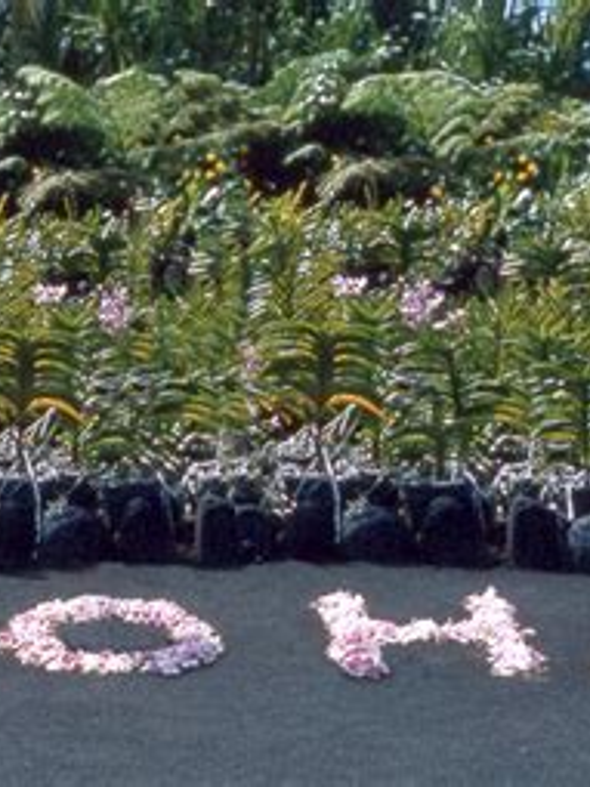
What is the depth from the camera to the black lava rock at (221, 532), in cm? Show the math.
Edges: (218, 497), (218, 567)
Real size parallel to the image plane ≈ 20.7 cm
Size in the image = 567 - 497 = 70 px
Focal length ≈ 2490 px
Distance = focal length × real size / size in the image = 2490 × 20.7 / 70 = 736.3 cm
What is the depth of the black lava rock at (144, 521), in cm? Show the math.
Edges: (139, 479), (139, 562)
Real size parallel to the image plane ≈ 24.9 cm
Size in the image = 562 - 479 = 83 px
Distance = focal length × real size / size in the image = 2490 × 24.9 / 83 = 747.0 cm
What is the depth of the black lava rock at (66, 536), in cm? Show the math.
Edges: (39, 536), (103, 536)
Real size parallel to the image plane ≈ 18.9 cm
Size in the image = 103 - 39 = 64 px
Distance = focal length × real size / size in the image = 2490 × 18.9 / 64 = 735.3 cm
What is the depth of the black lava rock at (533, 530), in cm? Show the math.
Edges: (533, 499), (533, 570)
Real size parallel to the image plane ≈ 21.2 cm
Size in the image = 570 - 499 = 71 px
Distance = focal length × real size / size in the image = 2490 × 21.2 / 71 = 743.5 cm
